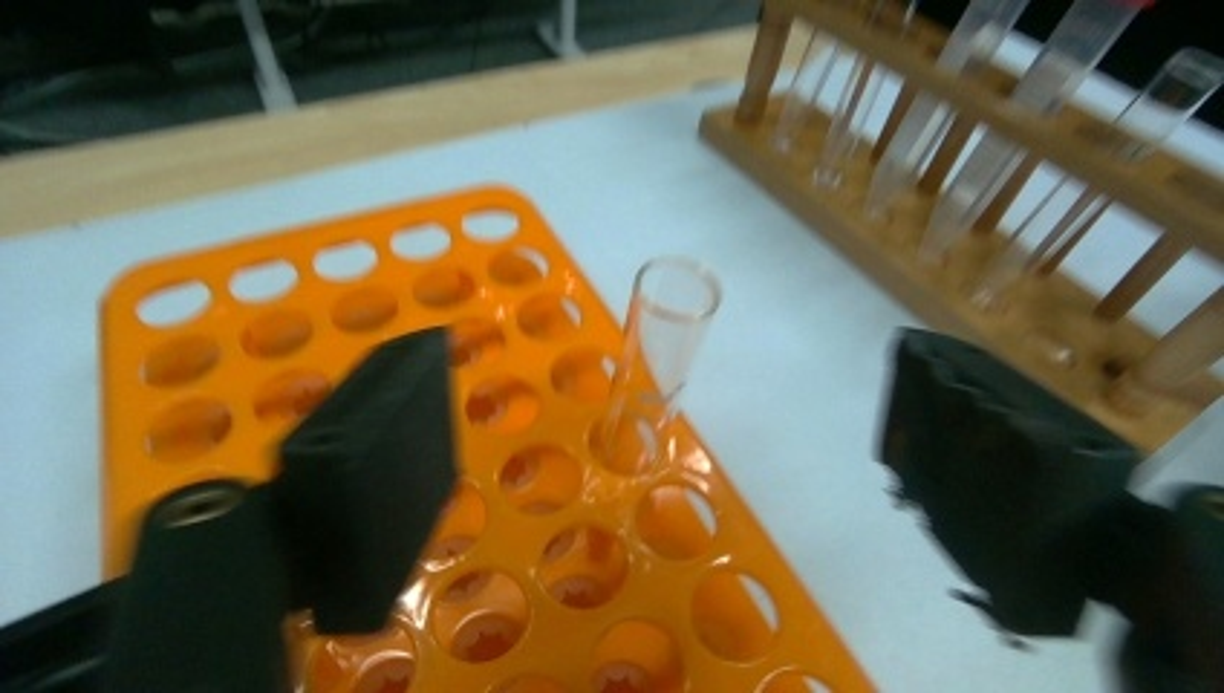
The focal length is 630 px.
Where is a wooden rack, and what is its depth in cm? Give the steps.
Pixel: (1133, 373)
Endpoints: (924, 315), (1041, 116)
Size in pixels = sqrt((1041 - 924)^2 + (315 - 116)^2) = 231 px
Real size ≈ 8.2 cm
Depth = focal length * real size / size in pixels = 630 * 8.2 / 231 = 22.4 cm
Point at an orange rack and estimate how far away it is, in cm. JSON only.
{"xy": [604, 584], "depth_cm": 13.2}
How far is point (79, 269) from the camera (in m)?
0.23
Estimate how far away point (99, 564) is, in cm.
16.7
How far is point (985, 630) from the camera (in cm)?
17.7
